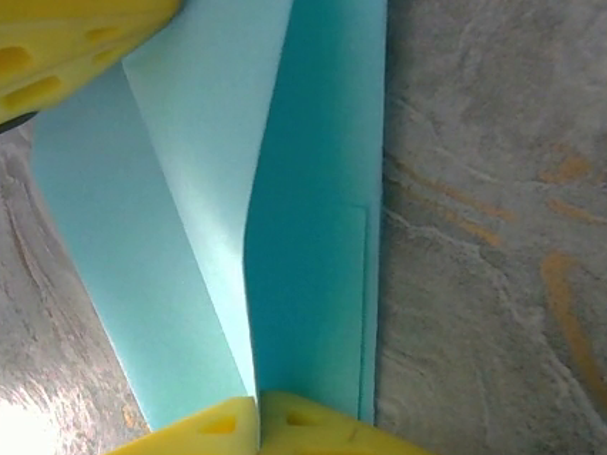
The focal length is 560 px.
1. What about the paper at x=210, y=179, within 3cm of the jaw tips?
no
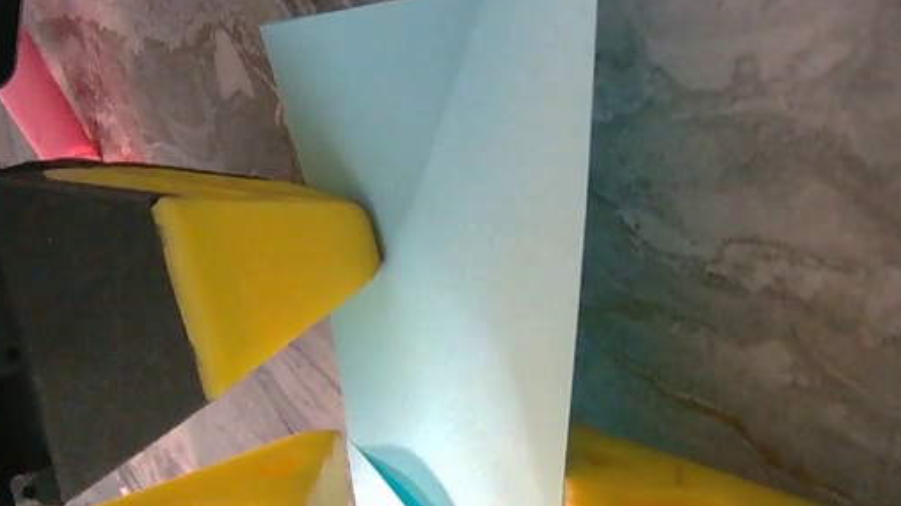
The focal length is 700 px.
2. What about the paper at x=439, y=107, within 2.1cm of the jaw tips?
no
